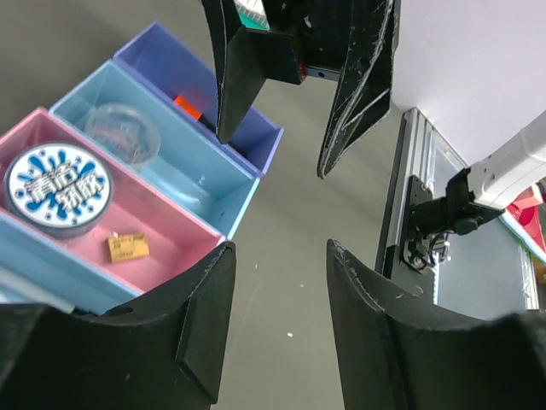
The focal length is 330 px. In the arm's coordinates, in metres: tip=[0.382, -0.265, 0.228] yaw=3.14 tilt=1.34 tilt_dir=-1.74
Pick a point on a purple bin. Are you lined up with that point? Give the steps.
Purple bin: at (154, 57)
Where the gripper would land if lowered straight down: (151, 301)
Gap right in the image ≈ -0.046 m
Gap up in the image ≈ 0.239 m
Image right, in the arm's axes = (cos(yaw), sin(yaw)) = (cos(3.14), sin(3.14)) = (-1.000, 0.002)
Image up, in the arm's axes = (-sin(yaw), cos(yaw)) = (-0.002, -1.000)
Move = gap right × image right + gap up × image up = -0.046 × (-1.000, 0.002) + 0.239 × (-0.002, -1.000) = (0.046, -0.239) m
Target = tip + move = (0.382, -0.265) + (0.046, -0.239) = (0.428, -0.504) m
Distance to move = √(0.046² + (-0.239)²) = 0.243 m
Lined up (within 0.02 m)? 0.243 ≥ 0.02, so no
